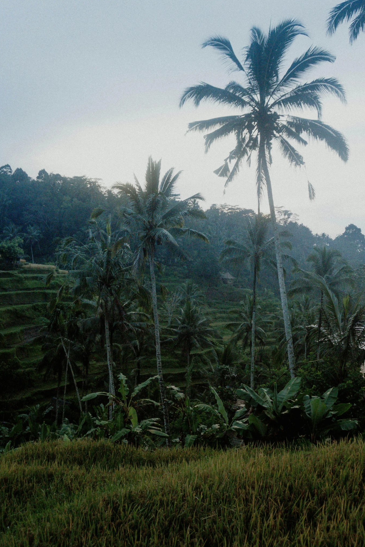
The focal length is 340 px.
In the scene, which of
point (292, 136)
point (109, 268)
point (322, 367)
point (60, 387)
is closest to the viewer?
point (322, 367)

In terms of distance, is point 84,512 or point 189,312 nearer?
point 84,512

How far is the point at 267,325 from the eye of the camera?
3569cm

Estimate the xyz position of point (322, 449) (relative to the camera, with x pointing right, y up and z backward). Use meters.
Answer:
(1.78, -2.23, -4.28)

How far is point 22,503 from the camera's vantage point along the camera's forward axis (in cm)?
380

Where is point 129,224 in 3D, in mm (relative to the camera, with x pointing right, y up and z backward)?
(-2445, 2245, -15445)

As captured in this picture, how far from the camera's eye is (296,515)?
2843mm

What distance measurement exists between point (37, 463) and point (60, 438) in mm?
2543

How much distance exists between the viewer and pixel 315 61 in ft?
40.6

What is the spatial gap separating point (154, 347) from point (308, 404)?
82.5 feet

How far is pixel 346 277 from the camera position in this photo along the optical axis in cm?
2646

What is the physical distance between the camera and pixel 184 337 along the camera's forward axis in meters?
28.0

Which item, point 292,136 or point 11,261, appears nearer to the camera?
point 292,136

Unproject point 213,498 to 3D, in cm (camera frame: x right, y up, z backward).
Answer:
(28, -204, -308)

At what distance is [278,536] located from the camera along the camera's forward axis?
257 centimetres

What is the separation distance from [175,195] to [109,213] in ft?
179

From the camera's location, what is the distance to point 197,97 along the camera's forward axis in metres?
13.4

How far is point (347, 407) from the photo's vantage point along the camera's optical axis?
5.59 metres

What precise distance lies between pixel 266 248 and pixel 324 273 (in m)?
9.31

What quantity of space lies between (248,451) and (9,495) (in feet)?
10.5

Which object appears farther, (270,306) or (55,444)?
(270,306)

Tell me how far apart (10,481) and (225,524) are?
9.85ft

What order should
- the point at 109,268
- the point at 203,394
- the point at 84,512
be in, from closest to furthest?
the point at 84,512 < the point at 109,268 < the point at 203,394
